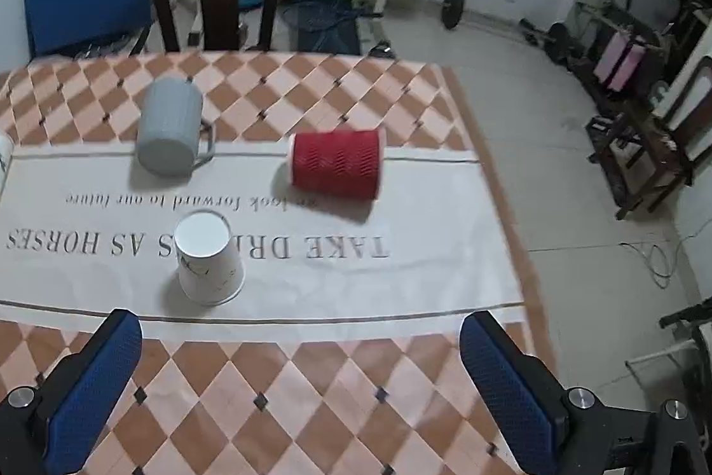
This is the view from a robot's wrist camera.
Suppose the wrist-camera picture is spun 180 degrees. Of the grey mug or the white paper cup near (212,274), which ends up closer to the image's top?
Answer:
the white paper cup
In this photo, which edge of the grey mug faces toward the red ribbed paper cup near (342,162): right or left?
Answer:
right
Dragging a cursor across the photo from the left edge to the right edge, which would it pass first, the red ribbed paper cup near (342,162) or the grey mug?
Answer:
the grey mug
